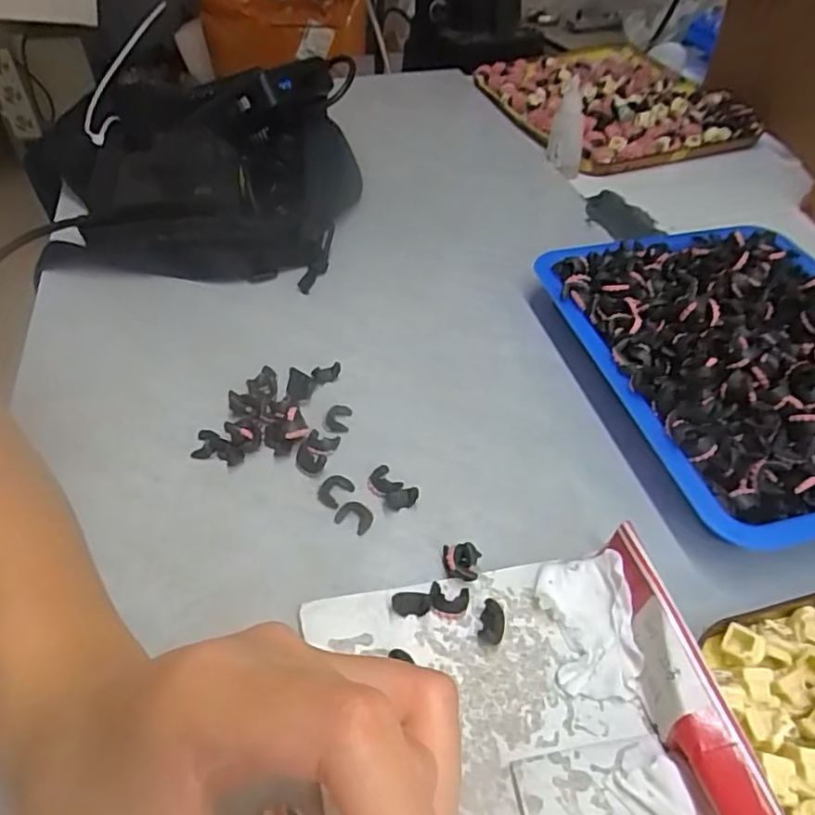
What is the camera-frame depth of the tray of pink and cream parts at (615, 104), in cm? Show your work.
Opposite edges: (474, 73), (762, 131)
True size across the view: about 29.6 cm
Size in pixels = sqrt((762 - 474)^2 + (131 - 73)^2) = 294 px
Focal length: about 610 px
Distance from the camera = focal length * true size / size in pixels = 610 * 29.6 / 294 = 61.4 cm
